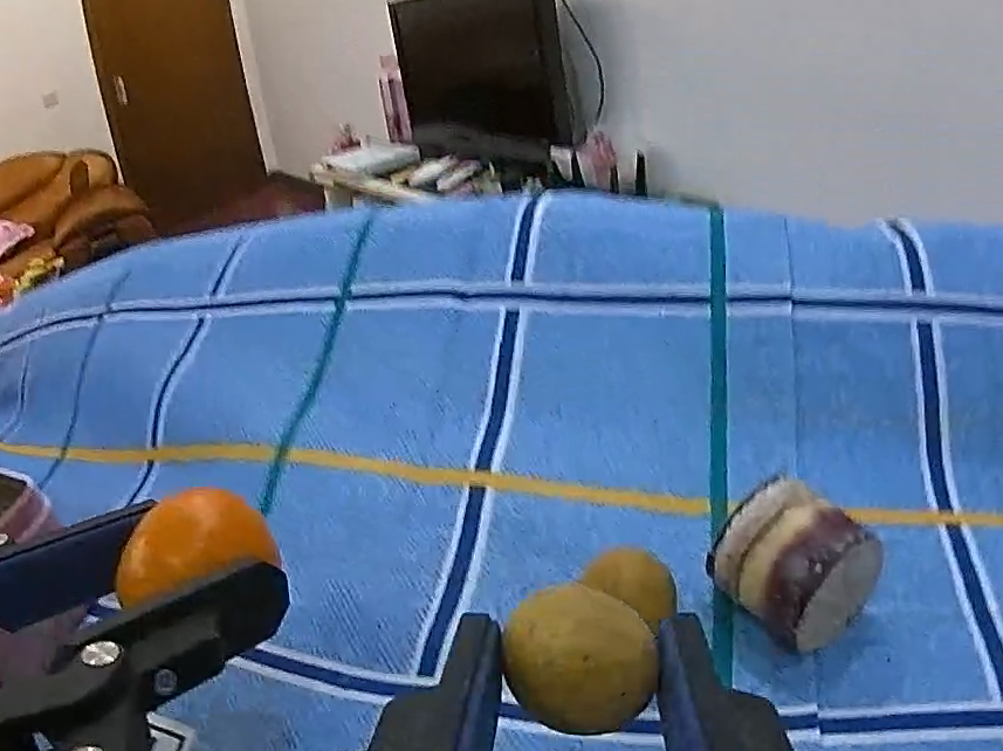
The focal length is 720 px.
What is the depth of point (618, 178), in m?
1.430
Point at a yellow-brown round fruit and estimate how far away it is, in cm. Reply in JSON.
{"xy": [579, 658], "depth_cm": 10.8}
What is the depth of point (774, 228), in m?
0.262
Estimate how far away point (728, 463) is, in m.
0.231
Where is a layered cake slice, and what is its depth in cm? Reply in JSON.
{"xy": [794, 578], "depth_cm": 16.2}
